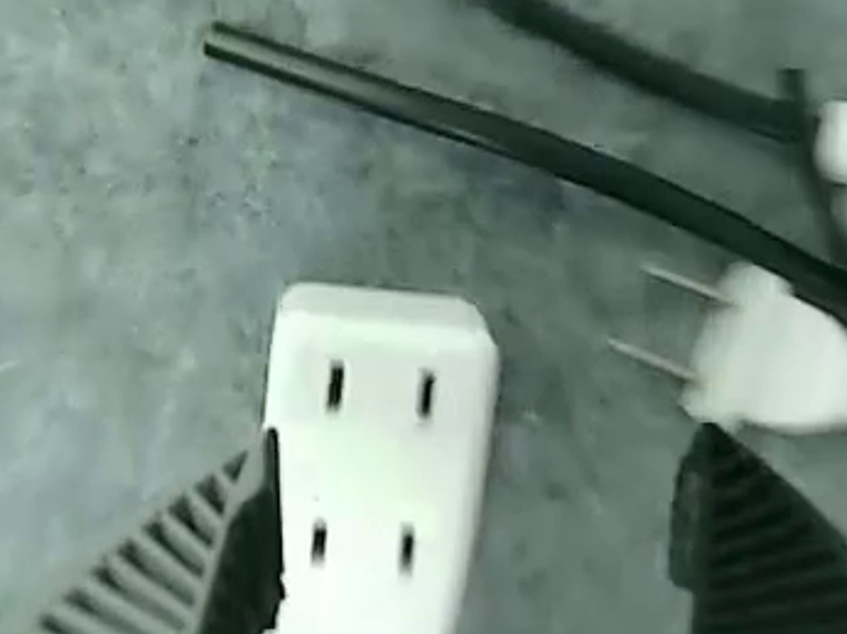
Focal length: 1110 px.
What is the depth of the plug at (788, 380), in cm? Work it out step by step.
Physical size ≈ 2.0 cm
Edge pixels: (758, 427), (829, 318)
Size in the image = √((829 − 758)² + (427 − 318)²) = 130 px
Depth = focal length × physical size / size in the image = 1110 × 2.0 / 130 = 17.1 cm
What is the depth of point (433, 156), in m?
0.17
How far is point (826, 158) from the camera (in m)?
0.17
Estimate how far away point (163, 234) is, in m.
0.17
